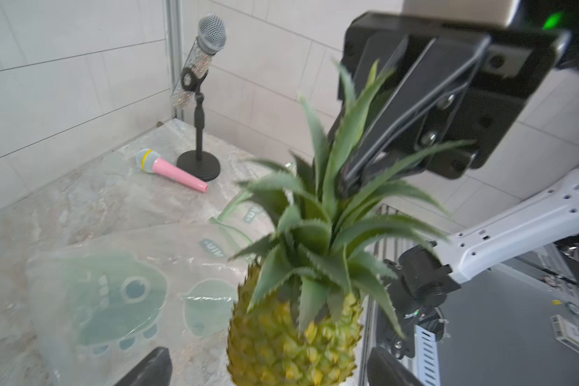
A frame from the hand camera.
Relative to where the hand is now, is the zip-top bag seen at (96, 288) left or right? left
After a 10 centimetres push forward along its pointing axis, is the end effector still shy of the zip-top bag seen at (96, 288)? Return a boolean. True
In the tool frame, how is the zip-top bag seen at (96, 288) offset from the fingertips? 28.7 centimetres left, 18.0 centimetres down, 23.6 centimetres forward
